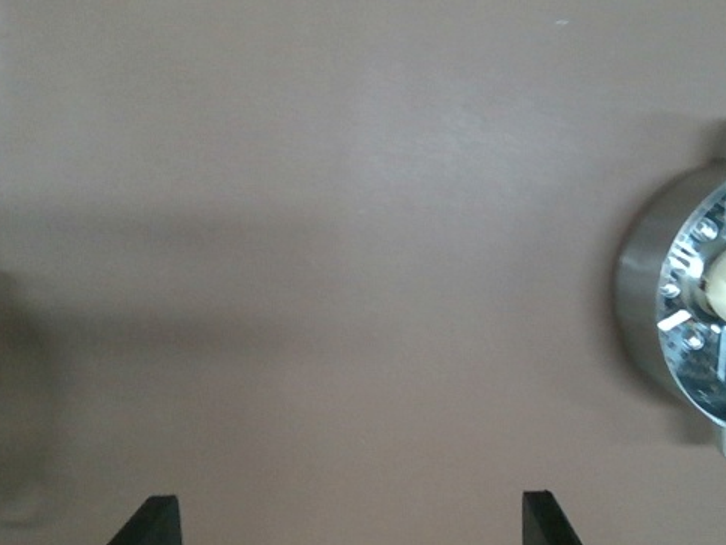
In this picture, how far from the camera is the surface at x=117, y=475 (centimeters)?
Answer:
53.6cm
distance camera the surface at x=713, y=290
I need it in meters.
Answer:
0.520m
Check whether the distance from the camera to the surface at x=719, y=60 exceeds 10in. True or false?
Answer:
true
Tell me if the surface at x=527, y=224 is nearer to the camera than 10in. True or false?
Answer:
false
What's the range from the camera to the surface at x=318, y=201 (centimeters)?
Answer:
50.9cm
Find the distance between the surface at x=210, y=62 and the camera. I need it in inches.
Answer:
19.2in
